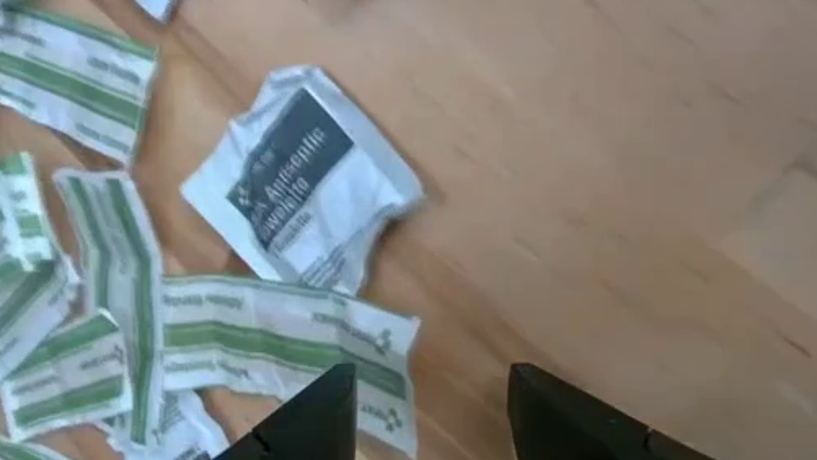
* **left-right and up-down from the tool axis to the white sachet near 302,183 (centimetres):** left by 3.2 / up by 3.6
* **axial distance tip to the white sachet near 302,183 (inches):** 1.2
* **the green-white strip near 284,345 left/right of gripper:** left
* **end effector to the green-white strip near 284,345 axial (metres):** 0.027
